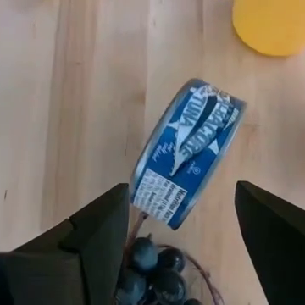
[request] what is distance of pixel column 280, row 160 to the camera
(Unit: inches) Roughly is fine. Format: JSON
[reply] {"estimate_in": 8}
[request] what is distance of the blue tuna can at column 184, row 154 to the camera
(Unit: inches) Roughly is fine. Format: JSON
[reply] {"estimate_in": 5}
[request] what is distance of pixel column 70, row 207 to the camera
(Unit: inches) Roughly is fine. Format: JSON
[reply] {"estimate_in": 8}
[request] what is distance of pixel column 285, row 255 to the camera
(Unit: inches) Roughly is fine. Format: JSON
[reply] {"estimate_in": 3}
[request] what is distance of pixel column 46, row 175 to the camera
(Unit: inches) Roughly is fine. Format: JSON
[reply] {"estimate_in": 8}
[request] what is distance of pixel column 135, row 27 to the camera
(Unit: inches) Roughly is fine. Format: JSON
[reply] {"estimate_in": 9}
